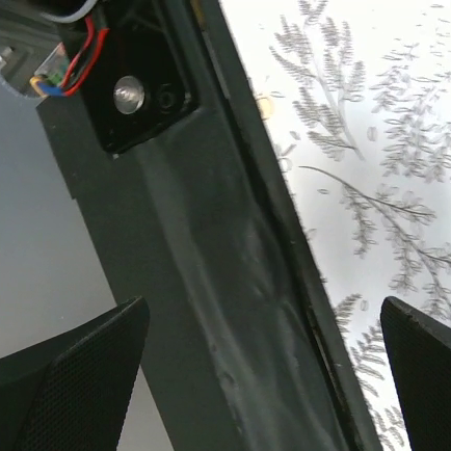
<question>Estimate how far the black rail located at (205,260) sits to the left or right of the gripper tips. Answer in mm. Leave out the unit. Count left as positive.</question>
<answer>+34</answer>
<question>find the forward offset of the black rail located at (205,260) from the fingertips along the gripper's pointing direction
Answer in mm. Leave out the unit.</question>
<answer>64</answer>
